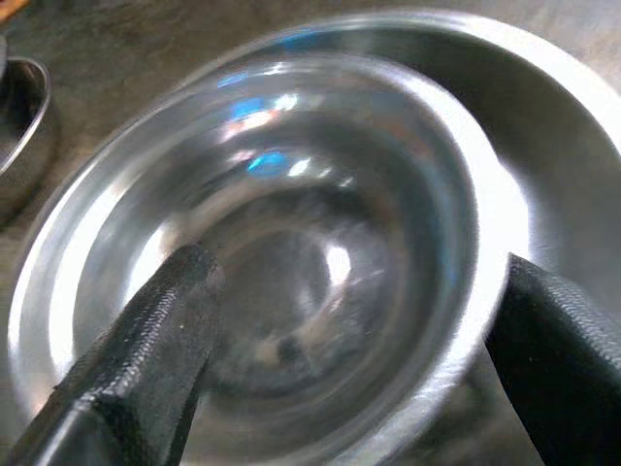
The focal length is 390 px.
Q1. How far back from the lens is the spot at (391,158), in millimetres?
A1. Looks like 118 millimetres.

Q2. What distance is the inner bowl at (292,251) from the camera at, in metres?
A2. It's about 0.136 metres away.

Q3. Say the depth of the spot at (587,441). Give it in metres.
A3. The depth is 0.061 metres.

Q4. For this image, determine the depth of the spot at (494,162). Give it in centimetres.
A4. 9.2 centimetres or so.

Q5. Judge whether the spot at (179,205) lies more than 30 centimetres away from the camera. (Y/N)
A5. N

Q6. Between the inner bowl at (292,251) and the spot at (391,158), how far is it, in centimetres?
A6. Looks like 4.6 centimetres.

